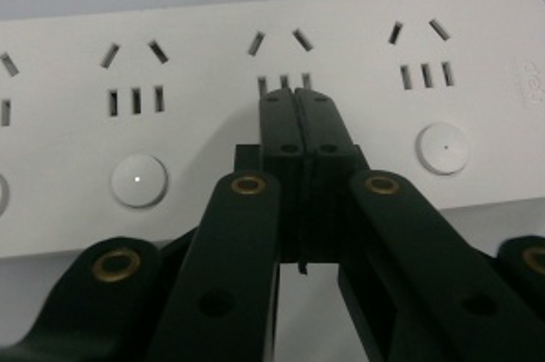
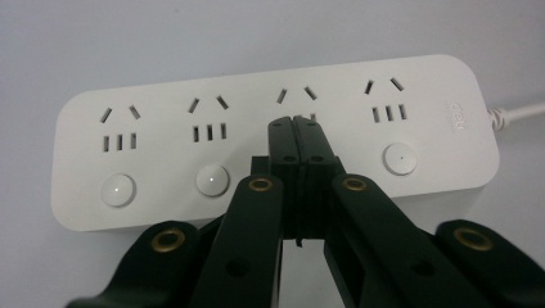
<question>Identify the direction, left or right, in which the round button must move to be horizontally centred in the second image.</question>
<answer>left</answer>
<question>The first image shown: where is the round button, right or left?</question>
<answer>left</answer>
